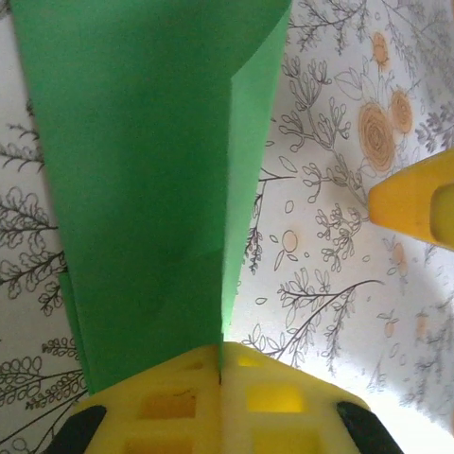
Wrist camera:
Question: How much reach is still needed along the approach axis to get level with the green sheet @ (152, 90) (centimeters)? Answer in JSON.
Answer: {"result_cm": 4.7}

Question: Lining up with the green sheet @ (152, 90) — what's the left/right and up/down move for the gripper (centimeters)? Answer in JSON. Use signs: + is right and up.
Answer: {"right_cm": -2.0, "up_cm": 6.1}

